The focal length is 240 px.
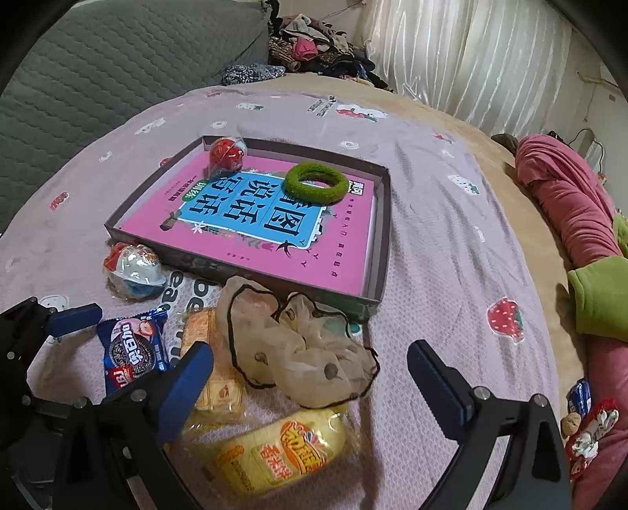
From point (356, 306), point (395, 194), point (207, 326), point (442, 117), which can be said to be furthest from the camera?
point (442, 117)

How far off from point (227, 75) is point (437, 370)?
4.379ft

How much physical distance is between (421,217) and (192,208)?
0.970ft

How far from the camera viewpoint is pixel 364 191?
0.311 m

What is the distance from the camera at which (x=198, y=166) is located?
31.6 cm

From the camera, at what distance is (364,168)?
1.055 ft

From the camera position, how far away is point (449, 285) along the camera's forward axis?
9.15 inches

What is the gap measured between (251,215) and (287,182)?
65mm

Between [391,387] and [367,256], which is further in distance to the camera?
[367,256]

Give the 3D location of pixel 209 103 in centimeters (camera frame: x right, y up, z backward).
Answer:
(-29.3, 48.6, -51.2)

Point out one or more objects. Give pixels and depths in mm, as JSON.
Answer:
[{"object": "beige scrunchie", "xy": [298, 345], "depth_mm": 116}]

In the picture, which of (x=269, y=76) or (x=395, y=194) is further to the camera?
(x=269, y=76)

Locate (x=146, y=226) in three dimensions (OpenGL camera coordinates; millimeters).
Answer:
(-199, 57, -235)

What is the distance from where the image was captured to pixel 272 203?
27.7 cm

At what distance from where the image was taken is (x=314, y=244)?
0.245 m

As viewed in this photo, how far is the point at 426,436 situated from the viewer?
135mm

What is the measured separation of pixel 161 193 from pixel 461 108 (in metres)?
2.695

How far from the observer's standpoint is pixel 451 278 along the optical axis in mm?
238
